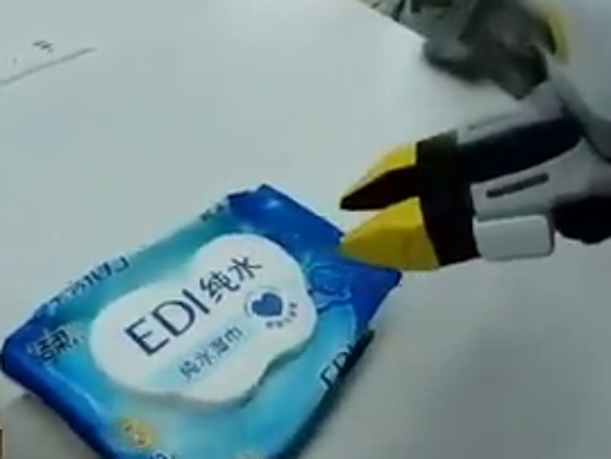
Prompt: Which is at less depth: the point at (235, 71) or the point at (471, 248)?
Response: The point at (471, 248)

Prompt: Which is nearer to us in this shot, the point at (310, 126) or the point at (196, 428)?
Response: The point at (196, 428)

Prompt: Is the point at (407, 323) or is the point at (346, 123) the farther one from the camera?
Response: The point at (346, 123)

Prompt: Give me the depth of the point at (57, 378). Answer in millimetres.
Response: 164 millimeters

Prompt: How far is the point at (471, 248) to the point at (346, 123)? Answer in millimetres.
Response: 259 millimeters

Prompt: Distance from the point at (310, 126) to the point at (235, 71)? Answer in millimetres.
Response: 94 millimeters

